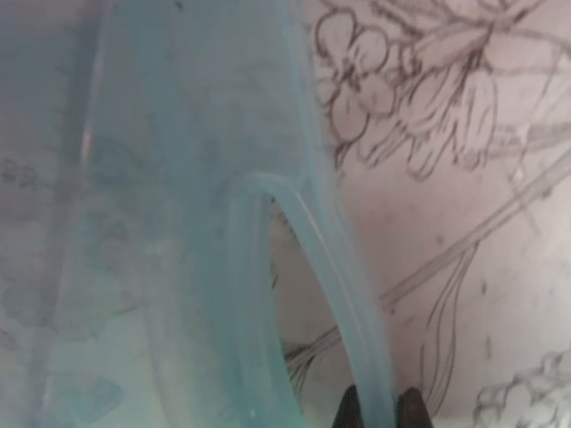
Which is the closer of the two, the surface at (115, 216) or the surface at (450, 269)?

Looks like the surface at (450, 269).

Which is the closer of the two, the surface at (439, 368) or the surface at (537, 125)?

Looks like the surface at (537, 125).

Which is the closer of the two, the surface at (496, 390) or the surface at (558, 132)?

Looks like the surface at (558, 132).

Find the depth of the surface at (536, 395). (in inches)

Estimated at 3.4 in.

